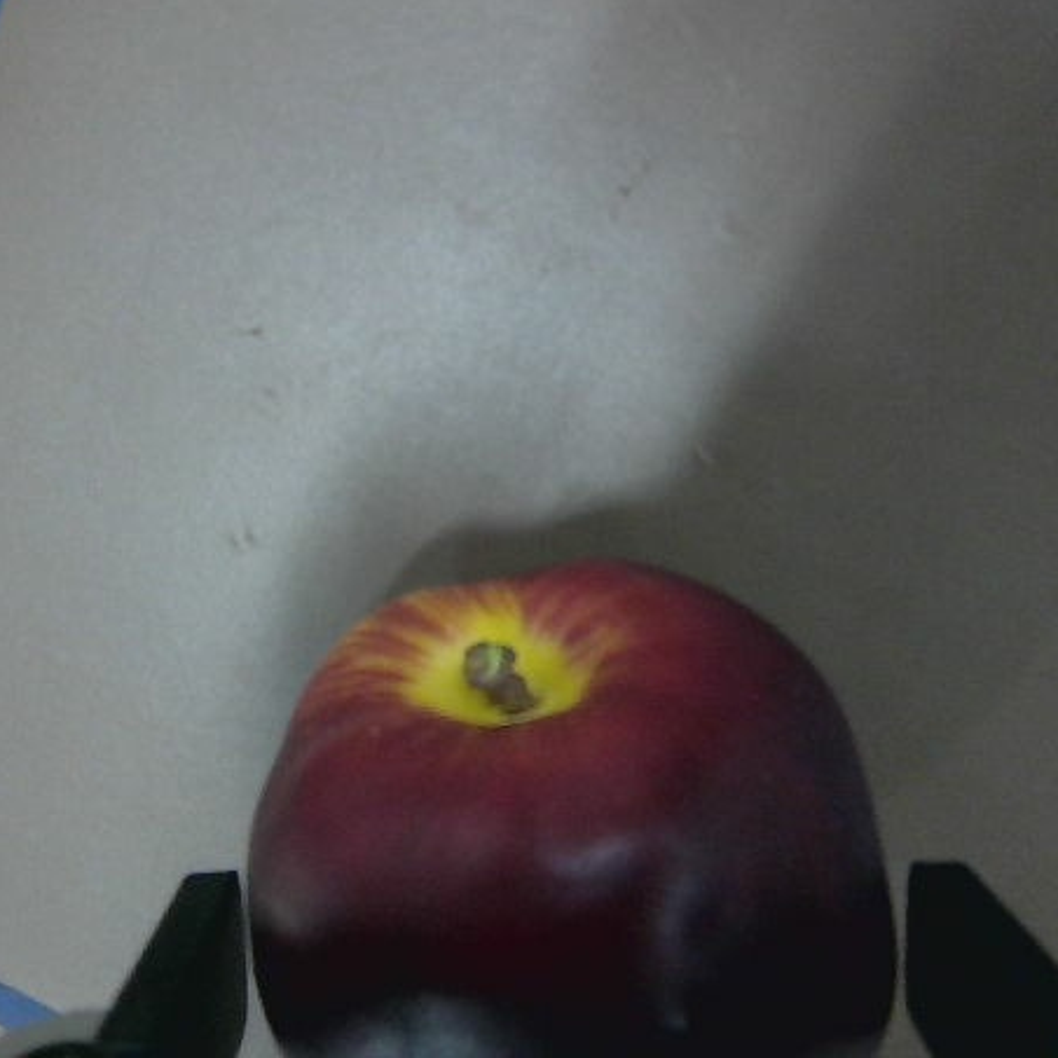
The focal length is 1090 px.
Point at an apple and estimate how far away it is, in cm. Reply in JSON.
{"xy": [562, 818], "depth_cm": 11.6}
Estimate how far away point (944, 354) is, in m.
0.14
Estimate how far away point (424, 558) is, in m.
0.16
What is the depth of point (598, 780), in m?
0.12
